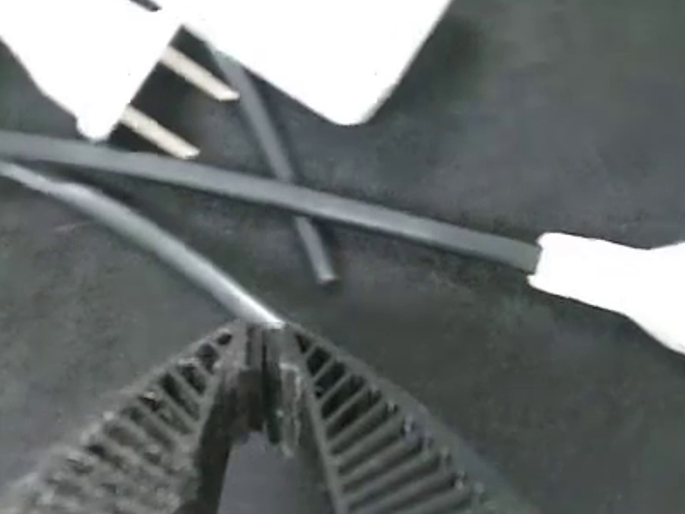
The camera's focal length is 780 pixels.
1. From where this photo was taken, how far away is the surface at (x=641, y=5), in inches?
Roughly 5.4 in from the viewpoint.
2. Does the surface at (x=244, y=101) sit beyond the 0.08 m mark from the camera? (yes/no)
yes
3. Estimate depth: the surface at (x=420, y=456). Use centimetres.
About 9.8 cm.
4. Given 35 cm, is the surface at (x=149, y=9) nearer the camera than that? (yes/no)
yes
